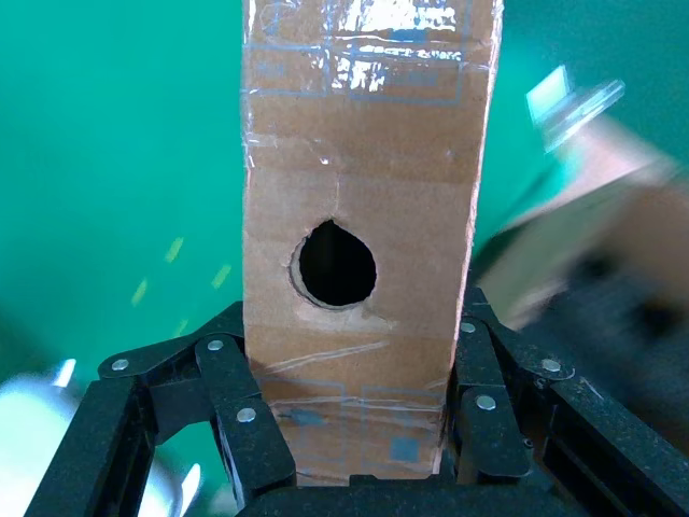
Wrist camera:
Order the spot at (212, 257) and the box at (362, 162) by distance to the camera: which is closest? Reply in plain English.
The box at (362, 162) is the nearer one.
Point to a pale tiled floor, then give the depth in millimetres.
No pale tiled floor in view, so I can't say.
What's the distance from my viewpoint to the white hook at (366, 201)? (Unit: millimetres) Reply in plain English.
I can't answer that: there isn't a white hook in the photo.
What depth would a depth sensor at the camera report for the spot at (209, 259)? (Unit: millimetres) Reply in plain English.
Maybe 510 millimetres.
